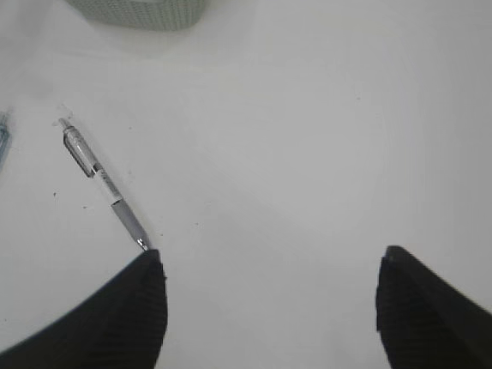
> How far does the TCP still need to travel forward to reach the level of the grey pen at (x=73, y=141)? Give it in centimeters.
Roughly 27.1 cm ahead of the tips.
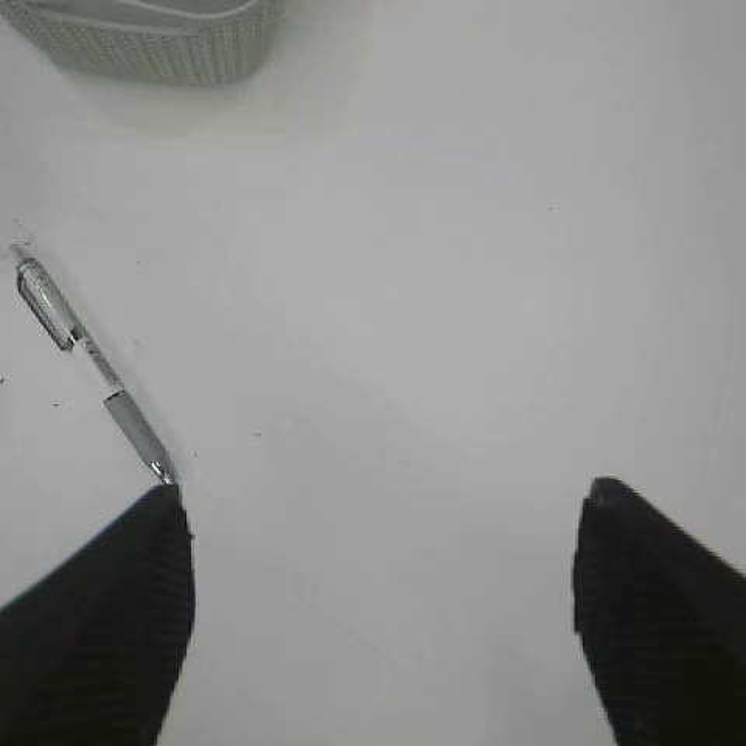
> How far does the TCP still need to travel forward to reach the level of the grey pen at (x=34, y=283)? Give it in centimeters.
Roughly 27.4 cm ahead of the tips.
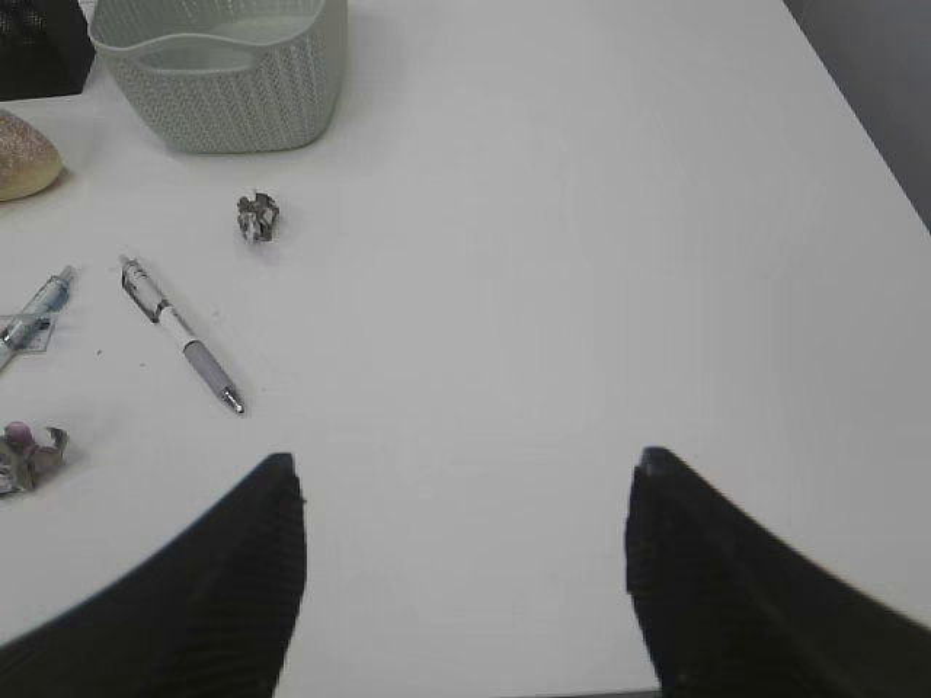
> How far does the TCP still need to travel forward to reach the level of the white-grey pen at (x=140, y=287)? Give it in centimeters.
Roughly 31.0 cm ahead of the tips.
